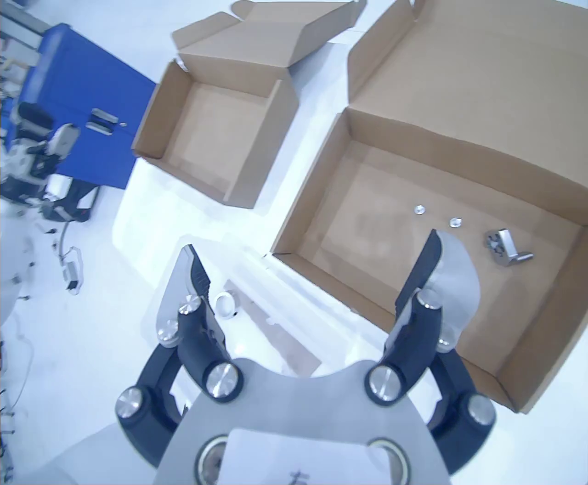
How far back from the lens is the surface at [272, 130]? 35.7 cm
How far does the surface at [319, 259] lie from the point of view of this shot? 34.0 cm
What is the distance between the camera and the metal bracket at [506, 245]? 23.8 cm
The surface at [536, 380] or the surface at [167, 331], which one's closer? the surface at [167, 331]
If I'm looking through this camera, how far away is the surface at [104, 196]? 195.5 cm
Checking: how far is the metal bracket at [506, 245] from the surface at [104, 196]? 274.2 cm
